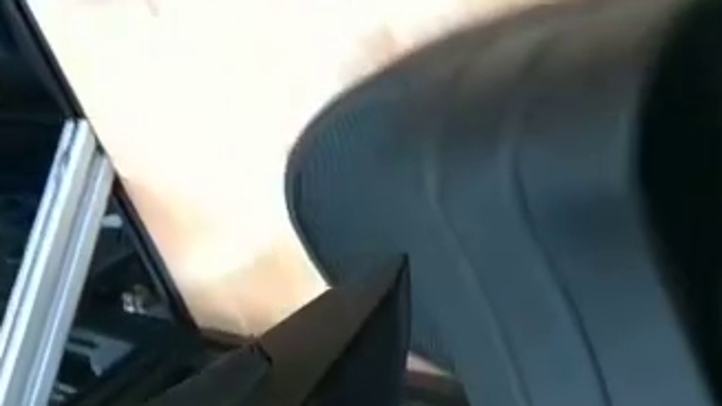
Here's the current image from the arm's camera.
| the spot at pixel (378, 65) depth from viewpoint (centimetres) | 19.8 |
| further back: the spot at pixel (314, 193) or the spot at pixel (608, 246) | spot at pixel (314, 193) |
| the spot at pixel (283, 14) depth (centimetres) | 21.5 |
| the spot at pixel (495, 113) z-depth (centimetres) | 11.7 |
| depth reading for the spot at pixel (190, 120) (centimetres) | 27.7 |
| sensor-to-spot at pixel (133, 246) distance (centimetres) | 35.6 |
